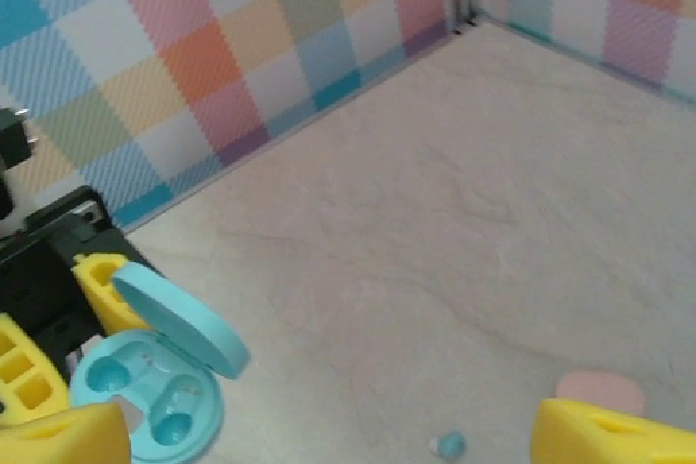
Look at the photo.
### Were the blue earbud at (448, 447) moved across to the gripper's other side, would it appear left of the gripper in the image?
yes

### Should the camera pan right to bring the pink case at (598, 389) to the centre of the shot?
yes

